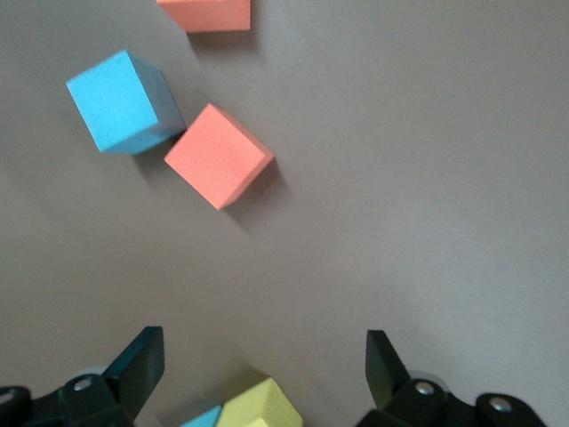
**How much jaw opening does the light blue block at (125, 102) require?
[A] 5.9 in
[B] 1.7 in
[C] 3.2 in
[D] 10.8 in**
C

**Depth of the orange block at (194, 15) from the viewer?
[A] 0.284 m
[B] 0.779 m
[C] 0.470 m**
A

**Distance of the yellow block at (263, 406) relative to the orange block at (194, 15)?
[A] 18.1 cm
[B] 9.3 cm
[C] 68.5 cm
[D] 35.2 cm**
D

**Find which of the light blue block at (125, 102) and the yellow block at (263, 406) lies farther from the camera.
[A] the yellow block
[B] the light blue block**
A

